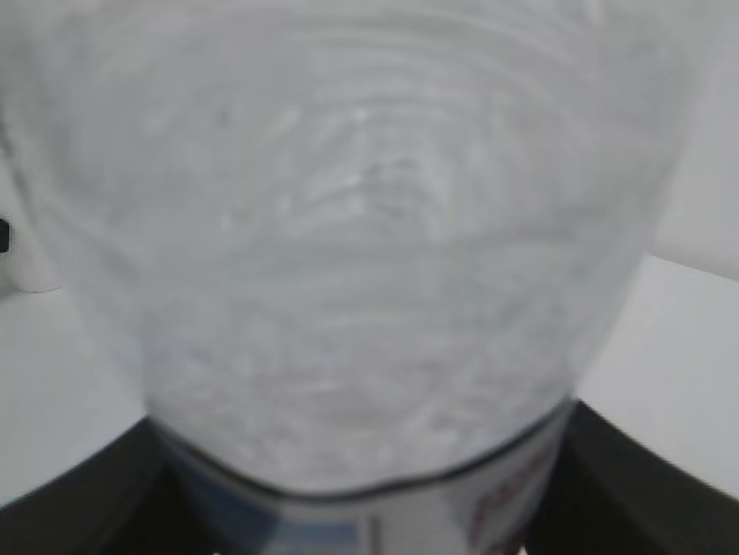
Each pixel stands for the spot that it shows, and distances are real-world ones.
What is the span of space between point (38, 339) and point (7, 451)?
0.301 feet

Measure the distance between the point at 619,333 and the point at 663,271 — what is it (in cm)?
8.5

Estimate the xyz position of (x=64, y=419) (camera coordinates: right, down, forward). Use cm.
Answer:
(-18.8, 9.9, 34.8)

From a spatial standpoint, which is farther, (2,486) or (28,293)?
(28,293)

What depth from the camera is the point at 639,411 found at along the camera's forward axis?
0.339 meters

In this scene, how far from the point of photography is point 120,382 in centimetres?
37.0

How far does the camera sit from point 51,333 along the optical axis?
0.406m

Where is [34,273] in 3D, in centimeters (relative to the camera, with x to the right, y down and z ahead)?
(-23.9, 1.2, 40.4)

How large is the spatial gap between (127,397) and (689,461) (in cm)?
33.3

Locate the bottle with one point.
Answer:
[348, 256]

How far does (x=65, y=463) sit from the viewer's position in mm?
325

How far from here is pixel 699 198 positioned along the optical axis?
0.398 metres

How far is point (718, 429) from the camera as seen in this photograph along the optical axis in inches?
12.91

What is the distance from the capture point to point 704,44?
33.4 centimetres

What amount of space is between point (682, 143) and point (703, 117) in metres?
0.020

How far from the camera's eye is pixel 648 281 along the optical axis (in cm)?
43.0
